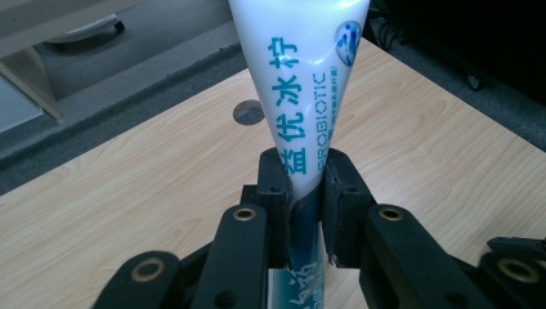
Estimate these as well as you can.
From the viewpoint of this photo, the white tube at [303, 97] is 0.077 meters away.
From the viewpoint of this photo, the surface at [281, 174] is 0.086 meters away.
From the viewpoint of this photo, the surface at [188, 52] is 1.450 meters away.
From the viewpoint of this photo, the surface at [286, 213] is 0.079 meters away.
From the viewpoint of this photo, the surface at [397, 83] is 0.415 meters away.
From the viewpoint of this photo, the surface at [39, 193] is 0.360 meters away.
